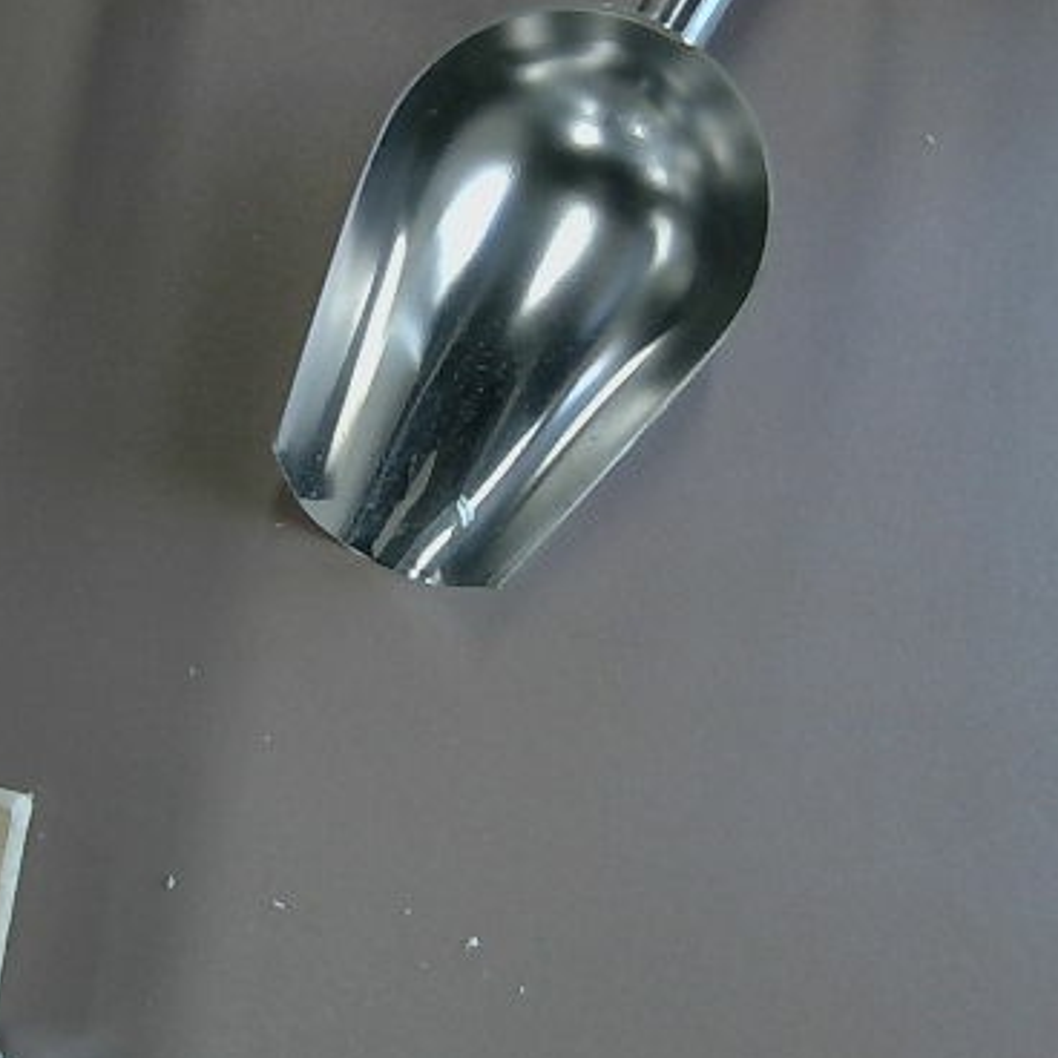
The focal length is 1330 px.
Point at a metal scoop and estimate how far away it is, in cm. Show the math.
Pixel: (530, 334)
Endpoints: (412, 87), (765, 241)
Size in the image = √((765 - 412)² + (241 - 87)²) = 385 px
Real size ≈ 9.1 cm
Depth = focal length · real size / size in the image = 1330 · 9.1 / 385 = 31.4 cm
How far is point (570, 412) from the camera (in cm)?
33.1
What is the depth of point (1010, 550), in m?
0.353
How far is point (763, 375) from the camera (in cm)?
35.5
